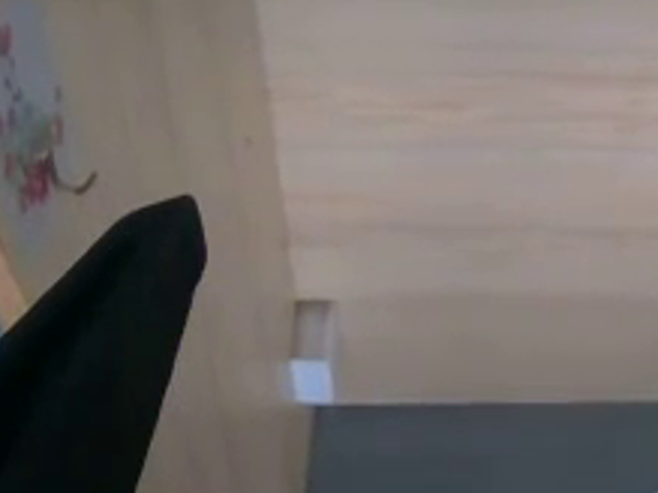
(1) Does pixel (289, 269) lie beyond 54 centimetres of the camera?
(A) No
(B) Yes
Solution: B
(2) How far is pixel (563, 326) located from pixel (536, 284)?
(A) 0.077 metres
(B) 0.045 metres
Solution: A
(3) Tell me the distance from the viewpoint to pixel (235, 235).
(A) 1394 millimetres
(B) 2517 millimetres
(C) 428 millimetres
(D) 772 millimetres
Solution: D
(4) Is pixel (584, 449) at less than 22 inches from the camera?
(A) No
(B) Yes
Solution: A
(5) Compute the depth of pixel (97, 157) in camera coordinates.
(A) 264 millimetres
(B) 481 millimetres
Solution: B
